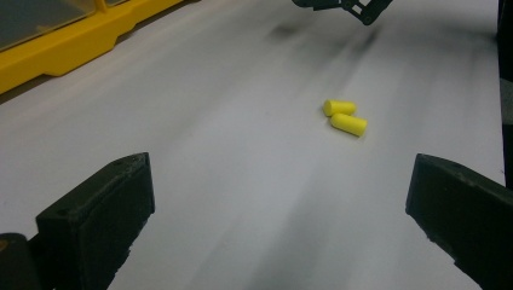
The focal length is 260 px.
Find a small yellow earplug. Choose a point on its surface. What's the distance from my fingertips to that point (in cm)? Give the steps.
Where the fingertips would meet: pixel (278, 162), depth ≈ 11.4 cm
Small yellow earplug: pixel (351, 123), depth ≈ 18.9 cm
Ahead = object depth − fingertip depth = 18.9 − 11.4 = 7.5 cm
Right of the fingertips ≈ 5.9 cm
Down from the fingertips ≈ -2.3 cm
Distance = √(ahead² + right² + down²) = √(7.5² + 5.9² + (-2.3)²) = 9.8 cm
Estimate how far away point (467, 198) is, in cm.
6.7
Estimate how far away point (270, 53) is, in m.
0.250
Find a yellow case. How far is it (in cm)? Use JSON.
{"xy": [57, 51], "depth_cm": 18.8}
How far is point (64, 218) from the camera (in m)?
0.053
